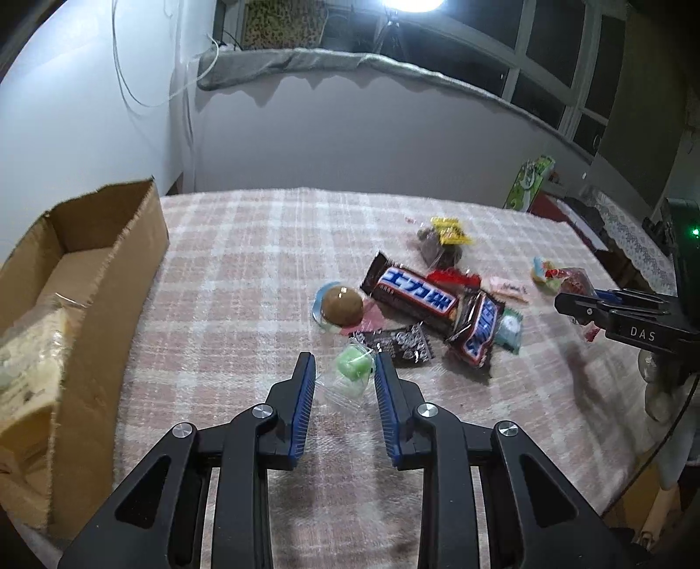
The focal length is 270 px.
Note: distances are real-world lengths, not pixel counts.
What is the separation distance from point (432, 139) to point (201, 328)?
0.76 meters

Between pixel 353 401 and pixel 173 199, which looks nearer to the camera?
pixel 353 401

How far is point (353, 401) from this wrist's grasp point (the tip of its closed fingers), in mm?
29

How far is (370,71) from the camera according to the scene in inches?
19.60

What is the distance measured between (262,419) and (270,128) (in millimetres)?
690

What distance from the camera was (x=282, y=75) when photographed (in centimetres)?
47.5

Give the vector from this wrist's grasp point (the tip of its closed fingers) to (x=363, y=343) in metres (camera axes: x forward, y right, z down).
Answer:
(0.034, 0.012, -0.002)

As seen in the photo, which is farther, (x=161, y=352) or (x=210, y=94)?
(x=210, y=94)

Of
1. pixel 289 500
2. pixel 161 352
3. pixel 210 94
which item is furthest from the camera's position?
pixel 210 94

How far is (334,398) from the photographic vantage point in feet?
0.46

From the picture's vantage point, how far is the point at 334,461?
0.12 m

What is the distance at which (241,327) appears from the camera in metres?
0.16

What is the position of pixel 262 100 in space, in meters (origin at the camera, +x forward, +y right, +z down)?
(0.512, -0.199, -0.463)

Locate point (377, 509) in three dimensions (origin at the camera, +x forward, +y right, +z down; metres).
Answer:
(0.099, 0.016, 0.107)

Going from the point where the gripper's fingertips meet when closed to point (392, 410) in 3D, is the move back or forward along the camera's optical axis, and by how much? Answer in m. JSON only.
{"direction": "back", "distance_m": 0.049}

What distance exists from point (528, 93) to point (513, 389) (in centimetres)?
198.1

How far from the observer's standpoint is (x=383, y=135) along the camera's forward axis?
2.077ft

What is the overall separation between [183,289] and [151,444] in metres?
0.12

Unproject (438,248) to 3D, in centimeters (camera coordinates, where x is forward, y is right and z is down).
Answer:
(21.8, 8.0, -3.6)

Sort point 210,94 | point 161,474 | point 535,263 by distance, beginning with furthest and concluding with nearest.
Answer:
point 210,94
point 535,263
point 161,474

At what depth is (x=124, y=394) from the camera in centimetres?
11.3

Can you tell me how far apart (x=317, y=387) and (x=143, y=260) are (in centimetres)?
14.8

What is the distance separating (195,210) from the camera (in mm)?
247

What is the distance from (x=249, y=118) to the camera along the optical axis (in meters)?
0.54

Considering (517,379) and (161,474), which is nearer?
(161,474)

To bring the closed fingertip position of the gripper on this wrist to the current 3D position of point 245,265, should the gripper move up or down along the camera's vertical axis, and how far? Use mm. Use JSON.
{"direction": "up", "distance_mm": 55}

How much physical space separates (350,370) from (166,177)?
2.134ft
